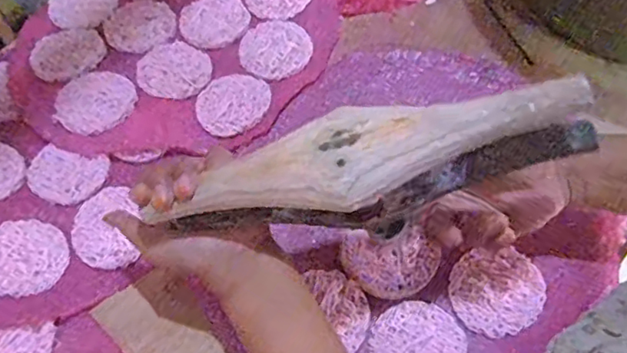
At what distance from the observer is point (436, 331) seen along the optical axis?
0.475 meters

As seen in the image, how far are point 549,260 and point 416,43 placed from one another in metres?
0.266

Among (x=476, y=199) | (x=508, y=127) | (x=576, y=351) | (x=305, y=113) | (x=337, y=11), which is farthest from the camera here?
(x=337, y=11)

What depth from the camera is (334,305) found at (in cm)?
48.9

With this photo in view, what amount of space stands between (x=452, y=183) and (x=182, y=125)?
0.309 metres

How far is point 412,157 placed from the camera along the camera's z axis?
354 millimetres

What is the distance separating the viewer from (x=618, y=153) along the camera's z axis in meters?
0.420

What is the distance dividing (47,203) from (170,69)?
185mm

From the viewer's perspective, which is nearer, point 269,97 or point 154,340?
point 154,340

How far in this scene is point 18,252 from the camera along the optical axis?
1.721ft

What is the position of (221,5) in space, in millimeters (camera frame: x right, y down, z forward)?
(-104, -194, 674)

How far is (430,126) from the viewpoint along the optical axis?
353 millimetres

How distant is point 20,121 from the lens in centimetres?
60.7

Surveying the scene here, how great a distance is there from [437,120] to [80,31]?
47.2 cm

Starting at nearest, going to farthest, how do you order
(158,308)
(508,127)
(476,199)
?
1. (508,127)
2. (476,199)
3. (158,308)

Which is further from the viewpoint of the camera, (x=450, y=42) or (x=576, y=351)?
(x=450, y=42)

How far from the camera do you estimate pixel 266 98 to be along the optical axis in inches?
23.91

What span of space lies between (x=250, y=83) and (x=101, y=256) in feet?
0.742

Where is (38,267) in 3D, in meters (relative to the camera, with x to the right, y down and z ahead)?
(-0.241, 0.080, 0.520)

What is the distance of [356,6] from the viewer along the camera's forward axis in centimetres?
66.3

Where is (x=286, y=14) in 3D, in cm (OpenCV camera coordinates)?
(-3.0, -17.9, 65.7)

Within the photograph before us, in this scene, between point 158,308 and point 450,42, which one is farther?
point 450,42

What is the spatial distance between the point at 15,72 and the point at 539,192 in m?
0.539
